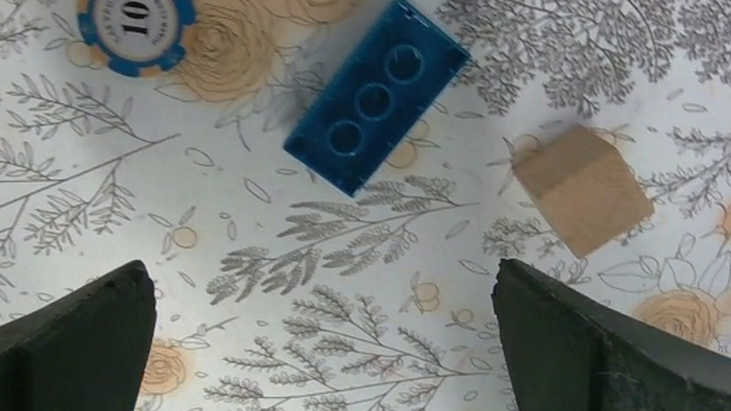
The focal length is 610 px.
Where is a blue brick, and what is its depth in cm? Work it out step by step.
Position in the image: (407, 60)
Endpoints: (317, 171), (433, 26)
Size in the image = √((433 - 317)² + (171 - 26)²) = 186 px
Real size ≈ 6.3 cm
Depth = focal length × real size / size in the image = 610 × 6.3 / 186 = 20.7 cm
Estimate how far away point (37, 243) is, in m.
0.239
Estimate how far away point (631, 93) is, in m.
0.221
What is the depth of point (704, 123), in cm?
22.5
